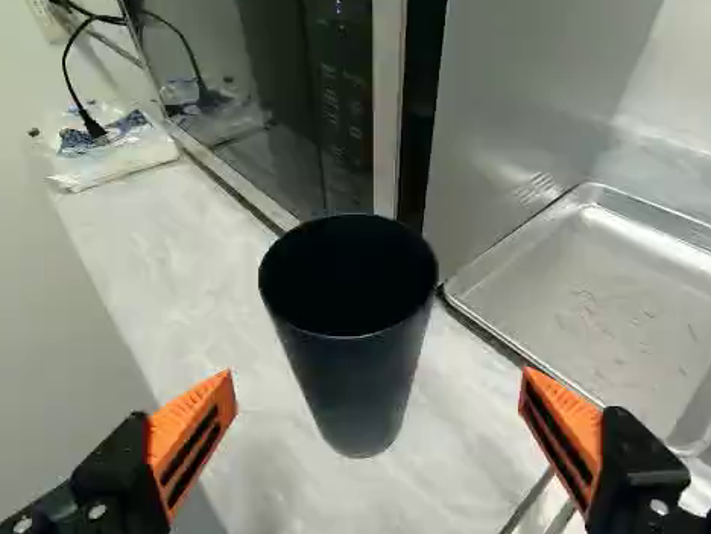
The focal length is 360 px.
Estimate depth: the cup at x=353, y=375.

approximately 17.2 centimetres

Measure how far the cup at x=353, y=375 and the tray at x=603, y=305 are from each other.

approximately 32.5 centimetres

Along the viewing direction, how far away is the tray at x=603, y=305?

approximately 36.4 centimetres

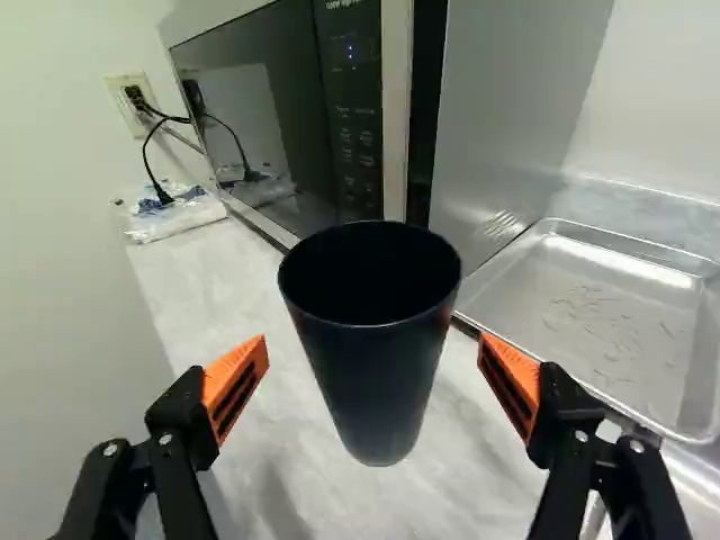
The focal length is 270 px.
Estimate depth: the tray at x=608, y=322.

approximately 30.5 centimetres

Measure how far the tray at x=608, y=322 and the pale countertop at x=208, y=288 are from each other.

approximately 52.1 centimetres

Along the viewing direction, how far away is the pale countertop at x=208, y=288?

approximately 39.6 centimetres

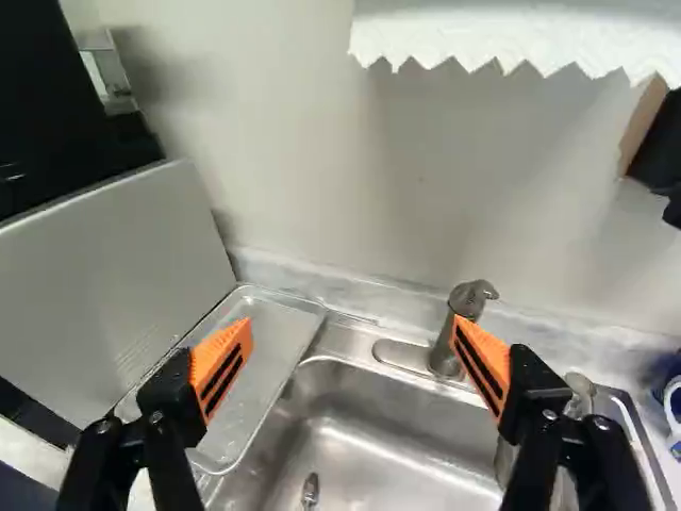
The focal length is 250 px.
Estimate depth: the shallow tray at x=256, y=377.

approximately 45.6 centimetres

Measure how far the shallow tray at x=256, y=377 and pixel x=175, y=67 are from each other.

approximately 54.3 centimetres

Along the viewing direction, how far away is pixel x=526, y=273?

approximately 42.4 centimetres

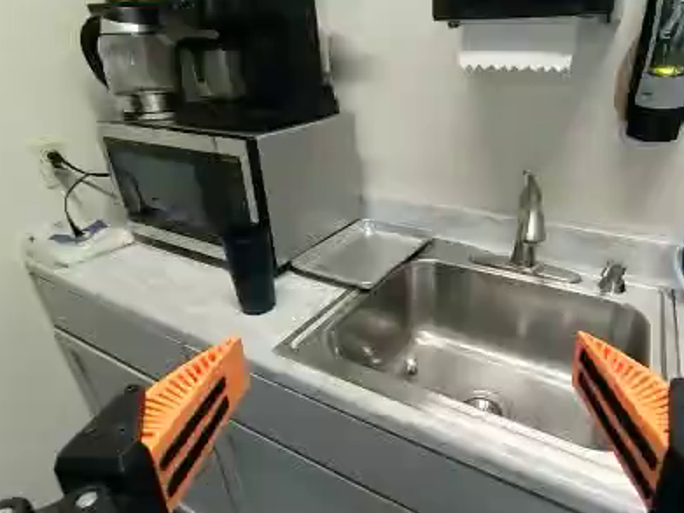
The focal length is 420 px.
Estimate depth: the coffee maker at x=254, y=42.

approximately 90.8 centimetres

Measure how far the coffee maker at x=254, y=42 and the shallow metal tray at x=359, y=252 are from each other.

approximately 52.6 centimetres

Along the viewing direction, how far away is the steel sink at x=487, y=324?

approximately 97.4 centimetres

